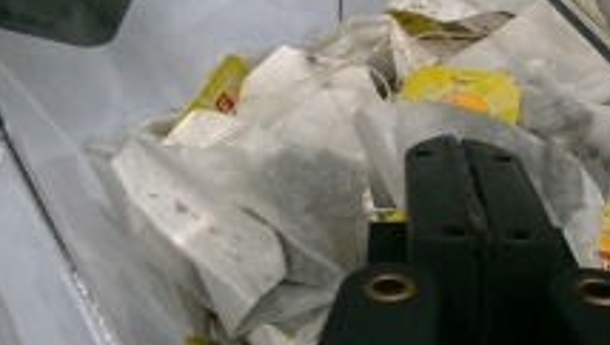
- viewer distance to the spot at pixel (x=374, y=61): 0.166 metres.
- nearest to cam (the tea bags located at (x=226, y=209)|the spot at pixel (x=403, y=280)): The spot at pixel (x=403, y=280).
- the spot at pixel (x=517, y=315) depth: 0.077 metres.
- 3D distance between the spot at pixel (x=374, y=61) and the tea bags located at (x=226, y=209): 0.062 metres.
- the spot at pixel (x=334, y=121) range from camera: 0.151 metres.
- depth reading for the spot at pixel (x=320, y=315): 0.131 metres.
